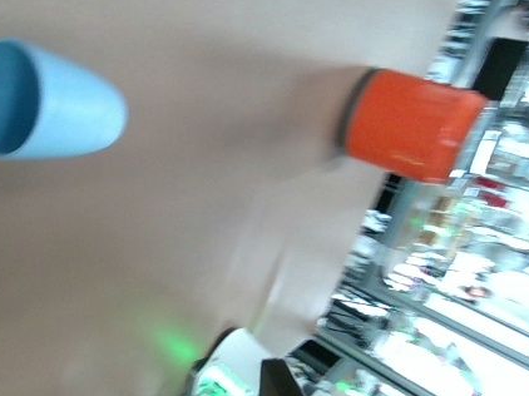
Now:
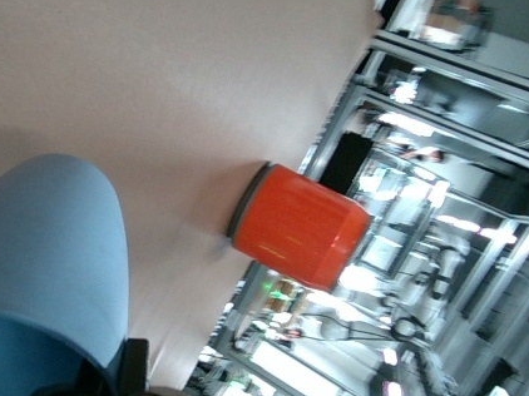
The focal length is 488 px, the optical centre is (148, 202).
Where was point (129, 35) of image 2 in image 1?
out of view
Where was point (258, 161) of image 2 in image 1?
[359, 65]
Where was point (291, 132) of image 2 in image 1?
[399, 36]
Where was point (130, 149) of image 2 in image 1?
[207, 46]
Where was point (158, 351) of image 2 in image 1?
[282, 256]
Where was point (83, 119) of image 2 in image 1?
[160, 19]
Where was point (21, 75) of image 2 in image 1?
out of view
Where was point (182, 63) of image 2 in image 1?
out of view
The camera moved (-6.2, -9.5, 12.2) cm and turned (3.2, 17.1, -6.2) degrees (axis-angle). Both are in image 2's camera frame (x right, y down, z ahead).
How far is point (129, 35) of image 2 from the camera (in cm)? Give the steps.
Same point in image 1: out of view, so can't triangulate
Depth ≈ 32.2 cm
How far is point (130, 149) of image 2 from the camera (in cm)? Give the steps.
Same point in image 1: (207, 46)
Lens distortion: small
Corrected for the turn = (207, 46) rotated by (-3.2, -17.1, 6.2) degrees = (76, 74)
Shift in y = 74 - 149 = -75 px
Pixels from centre = 74 - 202 = -128 px
Depth = (focal length · move down - pixels from centre · move ahead) / shift = (488 · (-9.5) - (-128) · 12.2) / (-75) = (-4636 - (-1561.6)) / (-75) = -3074.4 / (-75) = 41.0 cm
